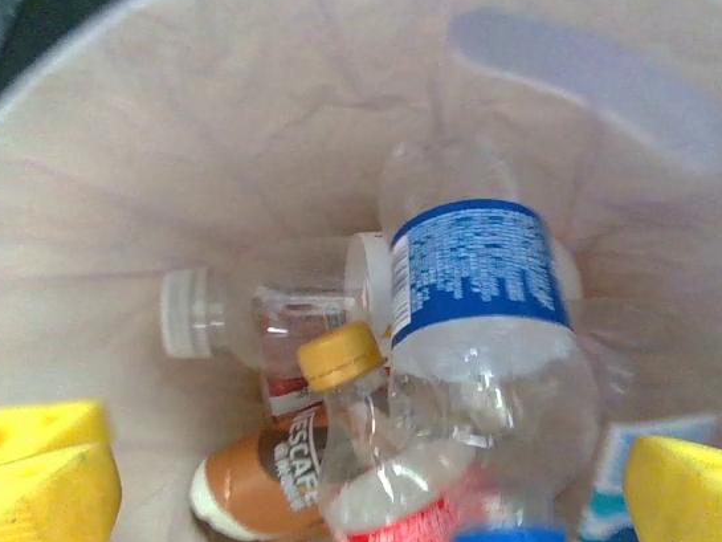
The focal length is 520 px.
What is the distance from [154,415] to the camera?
257mm

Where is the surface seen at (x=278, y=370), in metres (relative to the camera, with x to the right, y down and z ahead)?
(-0.037, 0.045, 0.234)

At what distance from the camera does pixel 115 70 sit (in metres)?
0.169

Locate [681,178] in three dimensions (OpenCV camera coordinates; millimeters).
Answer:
(110, -32, 174)

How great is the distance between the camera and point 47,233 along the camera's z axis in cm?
19.0

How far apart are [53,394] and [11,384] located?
19mm

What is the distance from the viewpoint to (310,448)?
9.23 inches

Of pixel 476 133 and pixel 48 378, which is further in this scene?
pixel 48 378

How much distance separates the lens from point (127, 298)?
23.0cm

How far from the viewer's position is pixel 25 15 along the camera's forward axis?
1.750ft

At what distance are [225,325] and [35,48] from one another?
46.2 centimetres

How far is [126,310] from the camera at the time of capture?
0.232 meters

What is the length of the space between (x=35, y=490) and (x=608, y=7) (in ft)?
0.502

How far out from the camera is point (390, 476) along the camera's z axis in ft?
0.554

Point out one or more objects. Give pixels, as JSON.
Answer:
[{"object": "blue-labelled bottle", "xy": [476, 269]}]

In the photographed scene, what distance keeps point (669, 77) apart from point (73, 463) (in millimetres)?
168

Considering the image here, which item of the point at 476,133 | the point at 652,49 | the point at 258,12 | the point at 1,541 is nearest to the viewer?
the point at 1,541
